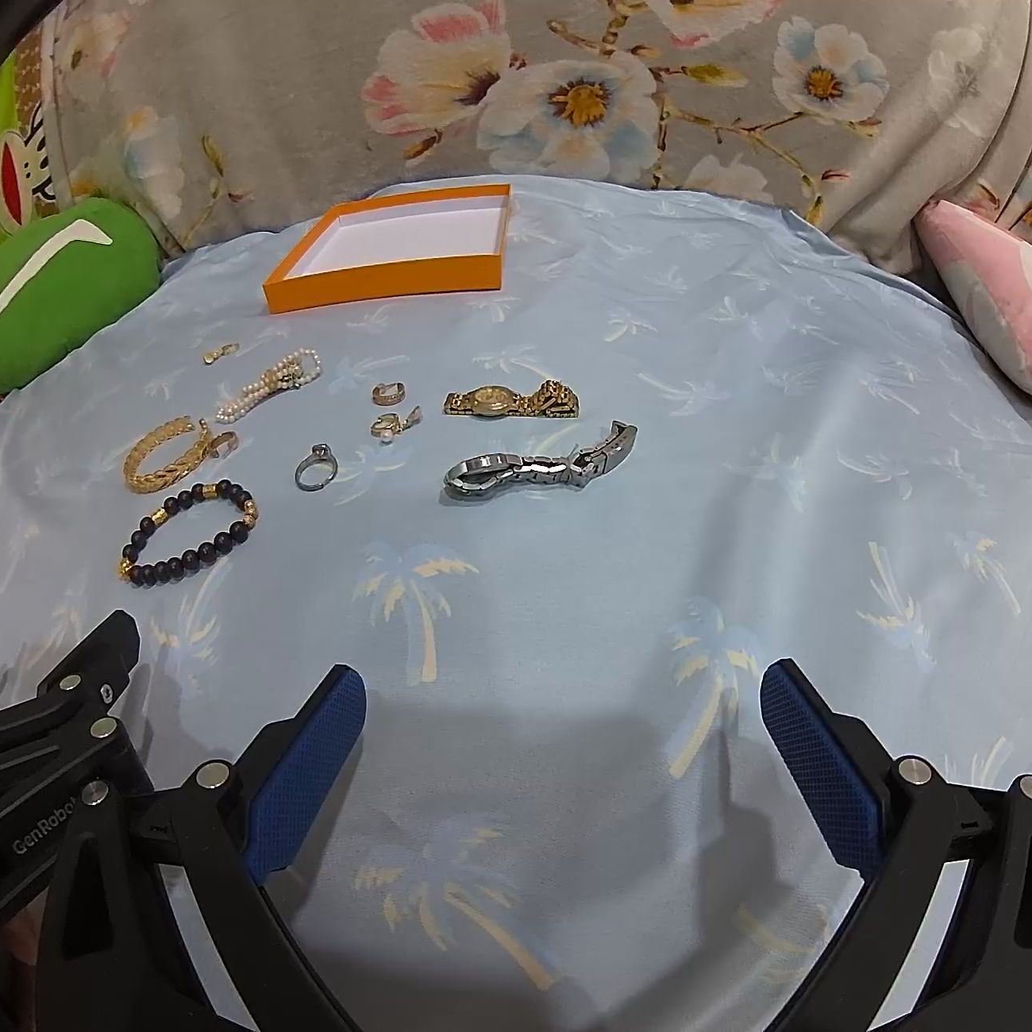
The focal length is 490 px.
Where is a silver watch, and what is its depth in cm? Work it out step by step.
Location: (538, 471)
Edges: (447, 492), (632, 446)
Size in the image = sqrt((632 - 447)^2 + (492 - 446)^2) = 191 px
Physical size: about 8.3 cm
Depth = focal length * physical size / size in the image = 490 * 8.3 / 191 = 21.3 cm
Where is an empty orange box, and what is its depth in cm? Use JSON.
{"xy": [387, 280], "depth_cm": 33.4}
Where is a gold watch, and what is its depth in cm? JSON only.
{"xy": [510, 402], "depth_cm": 23.1}
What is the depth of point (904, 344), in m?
0.379
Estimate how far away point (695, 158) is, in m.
0.479
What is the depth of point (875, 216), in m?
0.470
